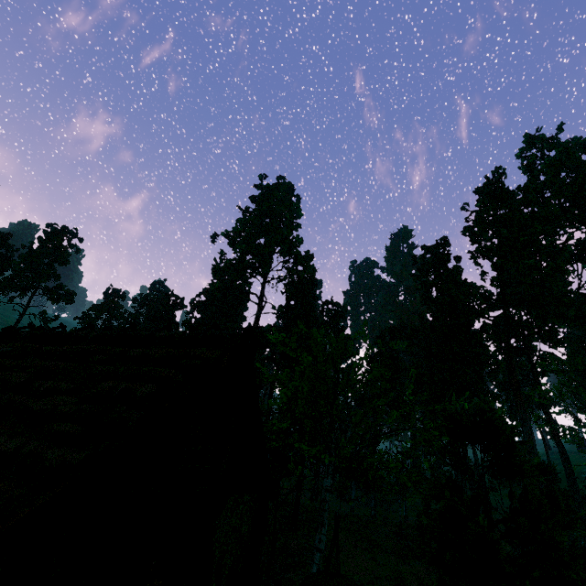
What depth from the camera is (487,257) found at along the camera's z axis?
3697 cm

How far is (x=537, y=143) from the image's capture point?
45250mm

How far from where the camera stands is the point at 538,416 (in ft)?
105

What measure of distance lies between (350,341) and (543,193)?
53.5m

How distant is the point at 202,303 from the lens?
5409 centimetres

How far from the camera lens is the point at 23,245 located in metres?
49.1

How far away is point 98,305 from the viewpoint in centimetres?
5553

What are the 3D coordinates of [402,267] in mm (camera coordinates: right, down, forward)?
(29688, -6832, 79500)

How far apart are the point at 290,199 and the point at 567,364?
44920 mm

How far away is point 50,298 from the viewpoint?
153ft

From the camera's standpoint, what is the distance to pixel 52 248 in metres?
49.6

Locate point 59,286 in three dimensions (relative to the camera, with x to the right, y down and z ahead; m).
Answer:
(-39.55, -1.16, 49.53)

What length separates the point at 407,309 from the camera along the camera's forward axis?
71375 mm

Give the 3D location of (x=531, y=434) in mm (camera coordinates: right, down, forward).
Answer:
(23557, 13971, 28938)
